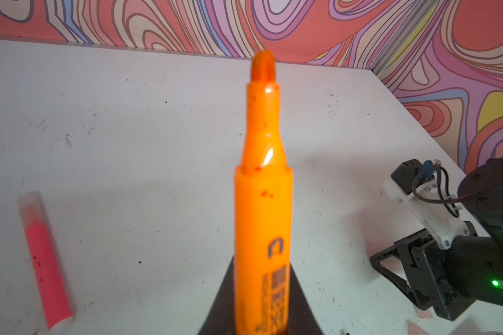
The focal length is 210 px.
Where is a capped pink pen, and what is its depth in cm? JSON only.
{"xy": [47, 265], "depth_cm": 20.1}
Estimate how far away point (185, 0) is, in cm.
42.9
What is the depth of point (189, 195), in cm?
29.0
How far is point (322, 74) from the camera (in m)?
0.607
